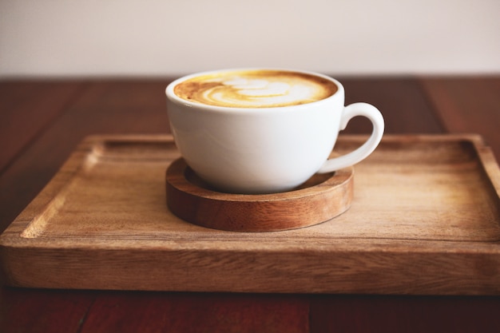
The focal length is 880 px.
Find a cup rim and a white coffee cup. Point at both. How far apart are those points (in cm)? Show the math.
Cup rim: pixel (237, 109), depth ≈ 49.4 cm
White coffee cup: pixel (265, 137), depth ≈ 49.9 cm
Difference in the image plane ≈ 2.2 cm
Depth difference = 49.9 - 49.4 = 0.5 cm
Total distance = √(difference in the image plane² + depth difference²) = √(2.2² + 0.5²) = 2.3 cm
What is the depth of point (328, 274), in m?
0.476
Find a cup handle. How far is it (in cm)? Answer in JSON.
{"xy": [365, 146], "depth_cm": 54.1}
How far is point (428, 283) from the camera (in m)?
0.474
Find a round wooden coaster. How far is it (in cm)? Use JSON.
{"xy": [257, 206], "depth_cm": 50.7}
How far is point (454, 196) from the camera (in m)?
0.558
